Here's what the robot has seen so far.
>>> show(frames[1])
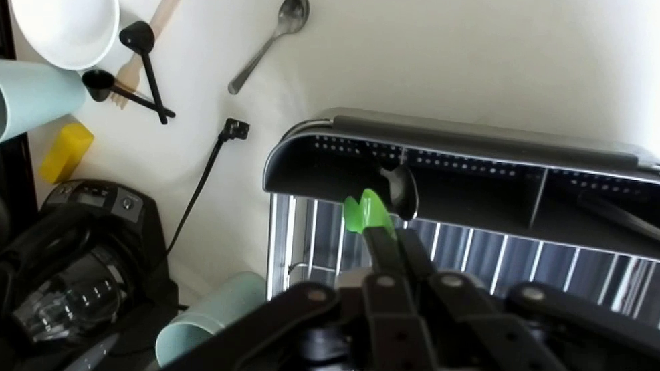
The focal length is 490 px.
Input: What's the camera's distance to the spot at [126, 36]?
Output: 52.5 centimeters
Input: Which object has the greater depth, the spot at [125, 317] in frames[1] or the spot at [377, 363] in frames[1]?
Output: the spot at [125, 317] in frames[1]
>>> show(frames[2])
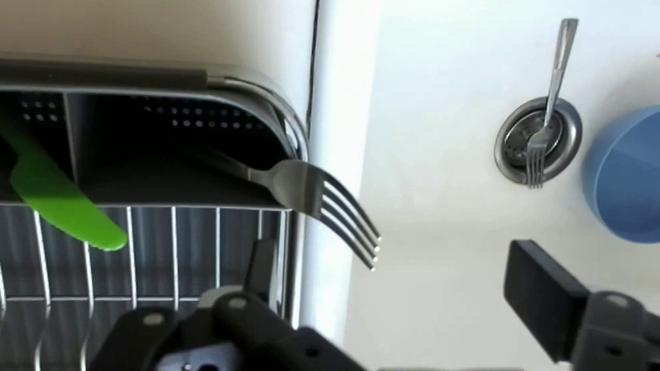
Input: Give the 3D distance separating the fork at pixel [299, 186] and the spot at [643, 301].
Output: 69.8 centimeters
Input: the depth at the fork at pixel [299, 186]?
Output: 22.2 centimeters
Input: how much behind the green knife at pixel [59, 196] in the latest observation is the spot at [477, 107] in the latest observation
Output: 37.2 centimeters
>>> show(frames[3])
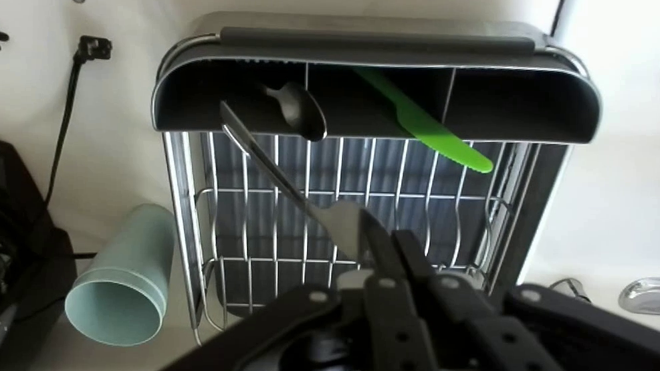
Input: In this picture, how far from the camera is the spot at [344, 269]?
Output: 54.5 centimeters
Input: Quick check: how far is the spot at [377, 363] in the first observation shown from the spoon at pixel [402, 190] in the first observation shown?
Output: 26.7 centimeters
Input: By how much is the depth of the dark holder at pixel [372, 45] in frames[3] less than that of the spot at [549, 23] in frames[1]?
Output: 11.3 centimeters
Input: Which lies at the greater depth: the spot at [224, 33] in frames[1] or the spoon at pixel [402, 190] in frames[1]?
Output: the spot at [224, 33] in frames[1]
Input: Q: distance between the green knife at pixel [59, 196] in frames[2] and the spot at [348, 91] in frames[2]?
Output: 21.8 centimeters
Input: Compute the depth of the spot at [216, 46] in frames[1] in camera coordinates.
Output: 52.8 centimeters
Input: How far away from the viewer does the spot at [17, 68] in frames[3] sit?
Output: 46.4 centimeters
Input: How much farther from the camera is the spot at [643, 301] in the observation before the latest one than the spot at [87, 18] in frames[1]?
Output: 16.5 centimeters
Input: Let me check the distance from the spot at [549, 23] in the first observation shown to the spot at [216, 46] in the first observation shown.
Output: 32.2 centimeters
